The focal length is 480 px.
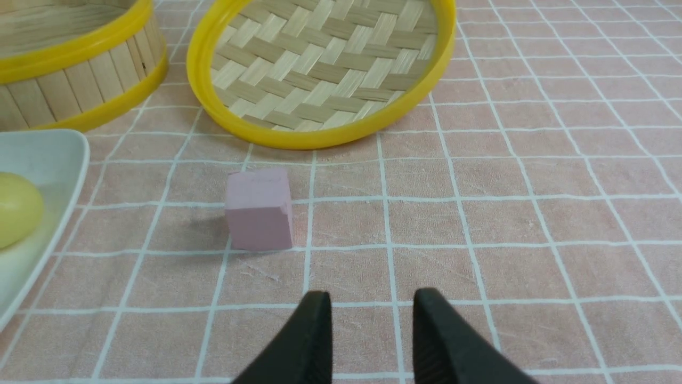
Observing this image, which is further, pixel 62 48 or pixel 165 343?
pixel 62 48

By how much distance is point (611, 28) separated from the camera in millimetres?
508

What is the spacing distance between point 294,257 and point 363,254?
40 mm

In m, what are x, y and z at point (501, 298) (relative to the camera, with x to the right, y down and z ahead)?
(0.081, 0.053, 0.260)

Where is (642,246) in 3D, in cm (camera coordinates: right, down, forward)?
(17.2, 2.7, 28.7)

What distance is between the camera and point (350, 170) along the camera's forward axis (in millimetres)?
340

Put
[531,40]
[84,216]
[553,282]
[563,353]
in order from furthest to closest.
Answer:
[531,40]
[84,216]
[553,282]
[563,353]

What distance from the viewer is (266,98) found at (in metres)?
0.399

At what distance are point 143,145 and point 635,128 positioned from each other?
37.6cm

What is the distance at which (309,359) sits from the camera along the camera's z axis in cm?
8.4

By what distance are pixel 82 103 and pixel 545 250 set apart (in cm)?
34.5

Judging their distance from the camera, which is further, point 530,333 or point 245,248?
point 245,248

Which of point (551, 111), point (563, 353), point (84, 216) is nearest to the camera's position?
point (563, 353)

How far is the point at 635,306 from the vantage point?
0.841ft

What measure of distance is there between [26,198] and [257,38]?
0.244 meters

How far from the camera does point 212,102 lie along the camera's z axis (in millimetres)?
393

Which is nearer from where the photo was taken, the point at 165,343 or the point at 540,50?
the point at 165,343

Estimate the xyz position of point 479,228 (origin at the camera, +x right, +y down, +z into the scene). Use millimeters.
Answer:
(79, 17, 298)

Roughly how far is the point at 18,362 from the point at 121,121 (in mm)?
212

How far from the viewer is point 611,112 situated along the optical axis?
1.286 ft

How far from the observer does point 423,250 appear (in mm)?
285

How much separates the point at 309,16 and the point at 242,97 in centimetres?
10.9

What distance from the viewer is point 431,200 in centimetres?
31.7
